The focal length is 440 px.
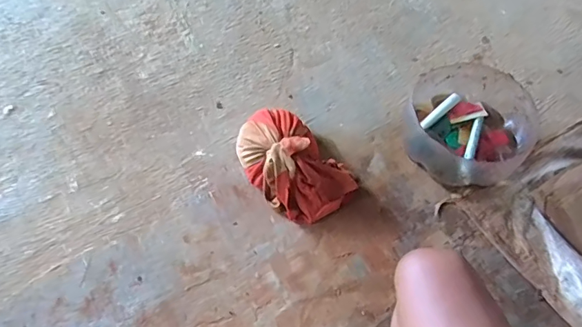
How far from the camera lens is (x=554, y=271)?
774mm

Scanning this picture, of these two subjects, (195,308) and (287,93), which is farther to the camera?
(287,93)

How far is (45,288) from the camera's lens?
77.2 cm

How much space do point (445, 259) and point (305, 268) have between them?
0.961 ft

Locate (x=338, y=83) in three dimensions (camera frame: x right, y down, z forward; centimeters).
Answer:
(10.8, -18.2, 100.7)

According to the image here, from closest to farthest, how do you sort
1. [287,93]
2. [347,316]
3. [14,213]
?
[347,316], [14,213], [287,93]

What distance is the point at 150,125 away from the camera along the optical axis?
3.099 ft

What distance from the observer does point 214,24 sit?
110.3cm

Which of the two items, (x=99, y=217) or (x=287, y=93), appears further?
(x=287, y=93)

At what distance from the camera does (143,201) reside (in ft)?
2.792

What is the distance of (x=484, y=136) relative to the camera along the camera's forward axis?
894 millimetres

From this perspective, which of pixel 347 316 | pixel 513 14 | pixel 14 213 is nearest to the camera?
pixel 347 316

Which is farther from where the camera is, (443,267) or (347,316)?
(347,316)

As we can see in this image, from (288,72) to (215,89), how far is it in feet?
0.567

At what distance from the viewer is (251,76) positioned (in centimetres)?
101.6

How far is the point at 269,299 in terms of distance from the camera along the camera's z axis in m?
0.759

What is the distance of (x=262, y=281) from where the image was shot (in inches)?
30.46

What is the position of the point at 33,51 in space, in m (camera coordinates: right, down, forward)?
(-0.610, -0.265, 1.045)

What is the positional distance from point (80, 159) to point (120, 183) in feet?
0.350

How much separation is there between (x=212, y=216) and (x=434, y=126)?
490mm

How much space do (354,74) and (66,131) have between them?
644mm

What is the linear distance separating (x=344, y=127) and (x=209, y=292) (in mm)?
430

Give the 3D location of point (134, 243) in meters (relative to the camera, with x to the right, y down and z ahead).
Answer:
(-0.287, 0.146, 0.807)
